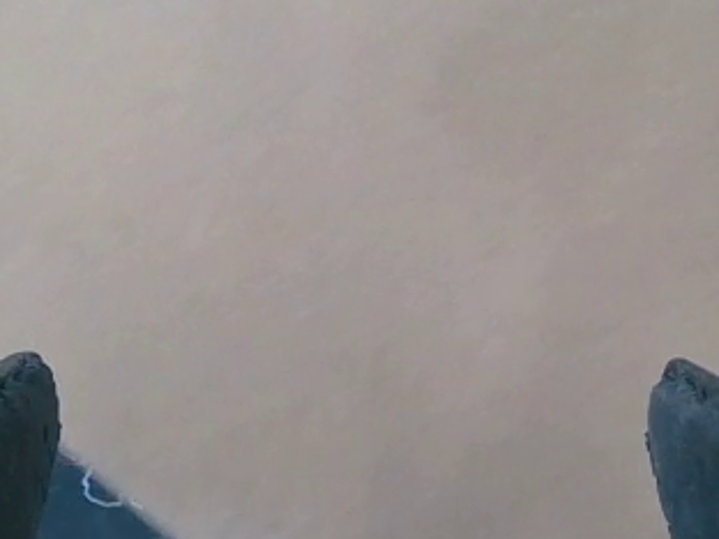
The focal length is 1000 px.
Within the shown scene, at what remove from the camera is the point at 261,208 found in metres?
0.254

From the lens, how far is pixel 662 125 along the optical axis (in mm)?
220

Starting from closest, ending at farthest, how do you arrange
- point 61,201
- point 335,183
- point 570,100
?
point 570,100
point 335,183
point 61,201

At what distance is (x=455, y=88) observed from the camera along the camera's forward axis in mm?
231

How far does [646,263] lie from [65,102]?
15.4cm

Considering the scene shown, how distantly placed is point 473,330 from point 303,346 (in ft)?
0.150

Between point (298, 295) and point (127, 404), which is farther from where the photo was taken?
point (127, 404)

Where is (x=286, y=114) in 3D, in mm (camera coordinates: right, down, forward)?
(-18, -38, 245)

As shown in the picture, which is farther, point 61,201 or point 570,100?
point 61,201

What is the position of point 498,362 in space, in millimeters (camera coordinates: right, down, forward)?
(35, 23, 248)

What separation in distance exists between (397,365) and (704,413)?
0.136 m

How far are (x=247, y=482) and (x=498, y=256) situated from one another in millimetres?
99

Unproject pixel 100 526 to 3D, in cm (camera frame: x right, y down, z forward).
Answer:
(-12.1, 12.0, 46.9)

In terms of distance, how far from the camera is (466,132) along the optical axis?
23.3cm

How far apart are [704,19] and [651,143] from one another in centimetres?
2.9

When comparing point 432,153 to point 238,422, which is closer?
point 432,153

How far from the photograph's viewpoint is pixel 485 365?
0.818 feet

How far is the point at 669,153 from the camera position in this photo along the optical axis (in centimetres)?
22.1

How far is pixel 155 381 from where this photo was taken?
27.9cm

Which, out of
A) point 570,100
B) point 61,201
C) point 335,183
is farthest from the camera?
point 61,201

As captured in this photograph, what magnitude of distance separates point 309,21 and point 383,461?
11.5 centimetres

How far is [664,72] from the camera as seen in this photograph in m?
0.216

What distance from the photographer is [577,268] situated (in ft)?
0.771
